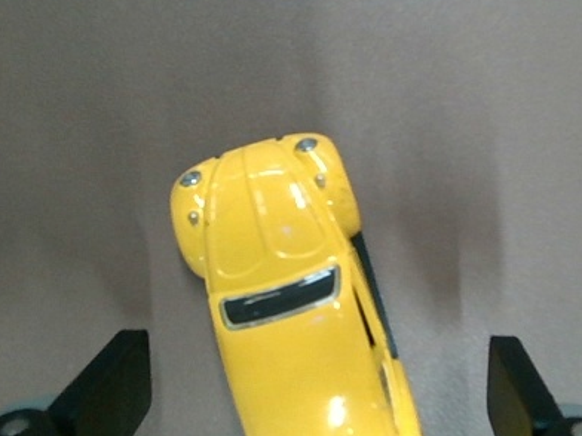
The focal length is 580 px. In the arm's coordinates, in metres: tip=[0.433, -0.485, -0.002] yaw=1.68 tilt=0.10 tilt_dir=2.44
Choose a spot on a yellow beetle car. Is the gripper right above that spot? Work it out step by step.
Yellow beetle car: at (294, 313)
Spot straight below the gripper: (320, 367)
Error right in the image ≈ -0.006 m
Error up in the image ≈ 0.025 m
Image right, in the arm's axes = (cos(yaw), sin(yaw)) = (cos(1.68), sin(1.68)) = (-0.109, 0.994)
Image up, in the arm's axes = (-sin(yaw), cos(yaw)) = (-0.994, -0.109)
Move = error right × image right + error up × image up = -0.006 × (-0.109, 0.994) + 0.025 × (-0.994, -0.109) = (-0.024, -0.009) m
Goal = tip + move = (0.433, -0.485) + (-0.024, -0.009) = (0.409, -0.494) m
Distance to move = √((-0.024)² + (-0.009)²) = 0.026 m
Lined up (within 0.02 m)? 0.026 ≥ 0.02, so no
